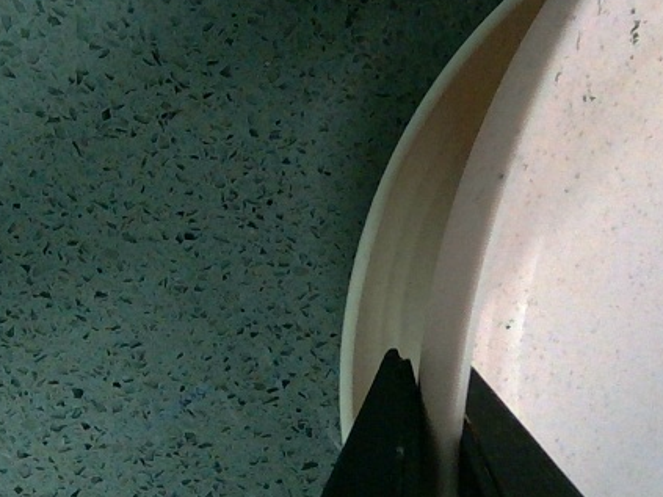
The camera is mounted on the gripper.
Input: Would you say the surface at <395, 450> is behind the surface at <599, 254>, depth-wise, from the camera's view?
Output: No
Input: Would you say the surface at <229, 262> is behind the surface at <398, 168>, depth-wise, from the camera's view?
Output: Yes
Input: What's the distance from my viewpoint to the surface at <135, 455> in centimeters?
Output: Estimated at 16.4 centimeters.
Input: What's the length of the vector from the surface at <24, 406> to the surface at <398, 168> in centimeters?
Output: Straight line: 10.9 centimeters.
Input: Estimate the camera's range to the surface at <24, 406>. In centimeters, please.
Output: 15.7 centimeters.
